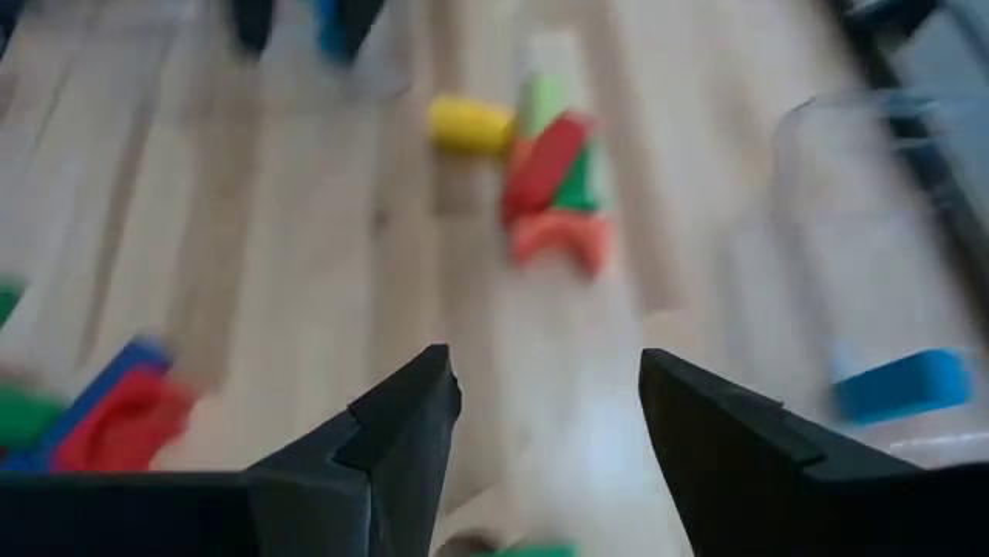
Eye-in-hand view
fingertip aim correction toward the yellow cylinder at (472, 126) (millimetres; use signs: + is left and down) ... [34, -34]
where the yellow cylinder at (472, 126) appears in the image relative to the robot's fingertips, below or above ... above
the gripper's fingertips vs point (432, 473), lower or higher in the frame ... higher
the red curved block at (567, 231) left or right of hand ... right
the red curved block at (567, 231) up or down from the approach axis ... down
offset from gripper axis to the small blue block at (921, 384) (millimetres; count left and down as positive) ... [-198, 79]
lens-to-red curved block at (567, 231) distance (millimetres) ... 326
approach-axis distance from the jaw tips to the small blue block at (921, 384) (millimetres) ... 120
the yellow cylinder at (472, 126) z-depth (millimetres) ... 364
